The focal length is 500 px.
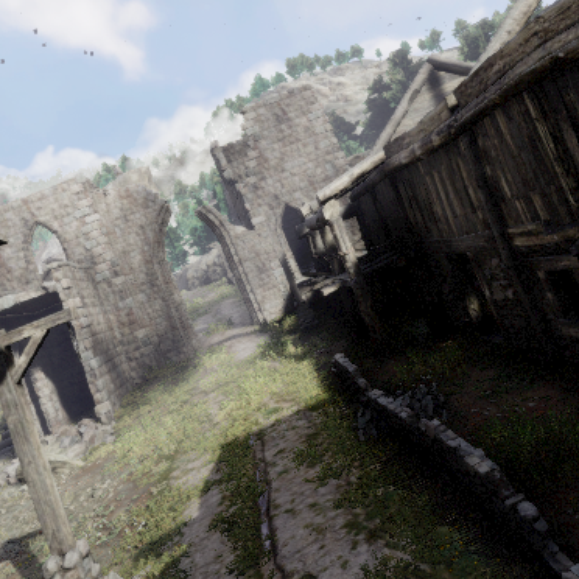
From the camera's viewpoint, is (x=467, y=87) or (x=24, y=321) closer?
(x=467, y=87)

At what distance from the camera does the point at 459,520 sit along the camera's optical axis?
7370 millimetres

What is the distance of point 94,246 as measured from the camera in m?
24.2

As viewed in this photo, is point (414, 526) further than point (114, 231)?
No

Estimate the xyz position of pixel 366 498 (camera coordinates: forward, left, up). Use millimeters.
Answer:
(8438, -1176, -3212)

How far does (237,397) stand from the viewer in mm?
15390

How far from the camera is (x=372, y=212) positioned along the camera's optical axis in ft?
58.9

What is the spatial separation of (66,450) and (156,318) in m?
8.74

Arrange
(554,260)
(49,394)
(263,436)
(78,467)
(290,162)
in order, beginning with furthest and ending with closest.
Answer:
1. (290,162)
2. (49,394)
3. (78,467)
4. (263,436)
5. (554,260)

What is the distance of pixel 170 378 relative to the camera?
22.1 meters

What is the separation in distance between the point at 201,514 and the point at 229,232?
55.8 ft

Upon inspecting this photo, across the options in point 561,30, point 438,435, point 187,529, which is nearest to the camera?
point 561,30

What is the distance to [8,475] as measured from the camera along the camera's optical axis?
17.1 meters

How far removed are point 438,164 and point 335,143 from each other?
1565cm

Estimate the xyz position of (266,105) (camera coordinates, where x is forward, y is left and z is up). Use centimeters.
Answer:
(2596, 126, 1011)

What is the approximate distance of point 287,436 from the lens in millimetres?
11927

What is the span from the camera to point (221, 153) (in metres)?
29.6

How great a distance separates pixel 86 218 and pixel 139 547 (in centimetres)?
1797

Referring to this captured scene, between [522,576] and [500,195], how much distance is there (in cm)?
622

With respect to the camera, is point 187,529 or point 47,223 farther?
point 47,223

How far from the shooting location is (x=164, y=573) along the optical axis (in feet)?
27.7

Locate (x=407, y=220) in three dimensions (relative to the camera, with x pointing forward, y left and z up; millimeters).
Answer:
(14682, -3410, 2115)

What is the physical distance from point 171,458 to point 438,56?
16.9 metres
